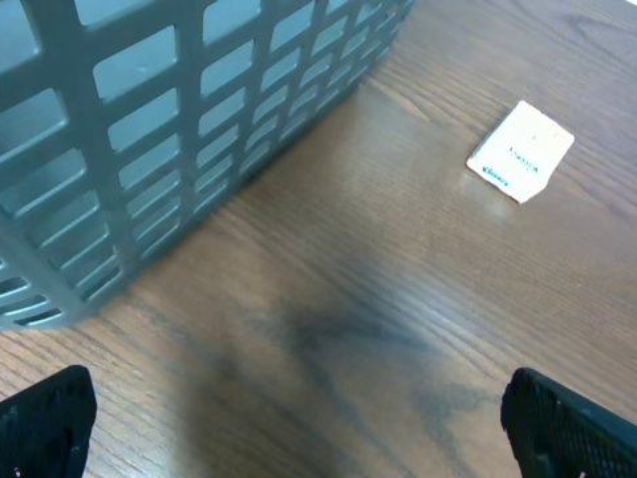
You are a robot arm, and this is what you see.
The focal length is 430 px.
- What's the depth of the point at <351, 36> in this frame (centimeters)? No need to be exact.
- 22 centimetres
- i need the depth for the point at <378, 47>
Give it in centimeters. No need to be exact.
- 29 centimetres
- Give the range difference of the point at <311, 53> relative to the point at <27, 82>. Give it in centimeters. No need to be exact.
- 11 centimetres
- How far would I have to move to get from the point at <316, 145> to the point at <351, 36> in a straight line (centimeters)? No need to be exact.
- 10 centimetres
